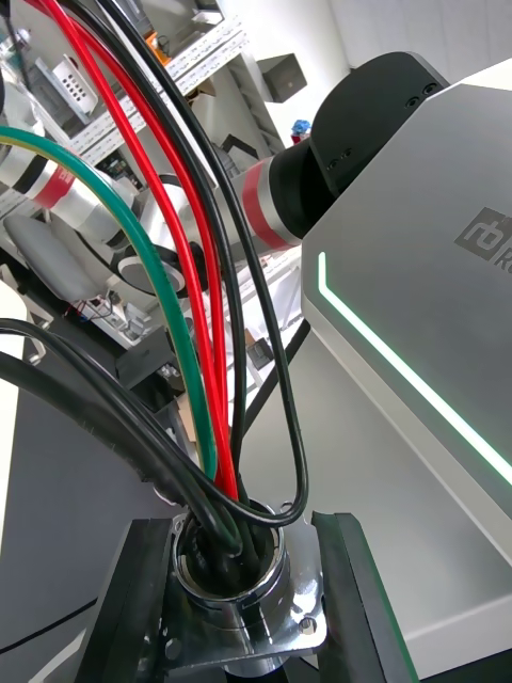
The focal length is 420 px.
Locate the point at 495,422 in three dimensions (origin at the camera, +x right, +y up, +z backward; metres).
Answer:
(0.072, -0.024, -0.123)

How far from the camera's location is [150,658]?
77 millimetres

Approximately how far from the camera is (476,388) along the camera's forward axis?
13.1cm

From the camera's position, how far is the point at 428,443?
0.465ft

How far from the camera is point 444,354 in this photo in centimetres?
14.5

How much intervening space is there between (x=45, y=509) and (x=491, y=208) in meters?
1.888

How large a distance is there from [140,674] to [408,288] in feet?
0.500

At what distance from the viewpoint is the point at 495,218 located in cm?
15.0

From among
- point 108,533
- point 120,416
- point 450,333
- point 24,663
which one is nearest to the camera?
point 120,416

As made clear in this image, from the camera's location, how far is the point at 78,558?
64.24 inches

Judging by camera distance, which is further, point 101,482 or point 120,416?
point 101,482

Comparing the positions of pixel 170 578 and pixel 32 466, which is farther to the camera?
pixel 32 466

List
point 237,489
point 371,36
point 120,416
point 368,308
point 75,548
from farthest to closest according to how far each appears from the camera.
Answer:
point 371,36
point 75,548
point 368,308
point 237,489
point 120,416

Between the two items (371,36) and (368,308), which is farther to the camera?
(371,36)

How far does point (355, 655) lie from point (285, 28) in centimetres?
313.7

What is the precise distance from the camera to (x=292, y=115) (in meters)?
2.817

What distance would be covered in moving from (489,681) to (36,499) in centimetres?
183.8

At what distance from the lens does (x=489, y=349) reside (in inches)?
5.18

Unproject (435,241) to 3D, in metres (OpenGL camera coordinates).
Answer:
(0.075, 0.040, -0.170)

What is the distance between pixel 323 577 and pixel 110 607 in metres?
0.044

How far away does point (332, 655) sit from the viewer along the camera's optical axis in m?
0.080

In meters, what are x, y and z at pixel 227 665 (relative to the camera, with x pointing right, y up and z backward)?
(-0.006, -0.075, -0.095)

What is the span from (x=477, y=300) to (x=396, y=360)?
0.036m
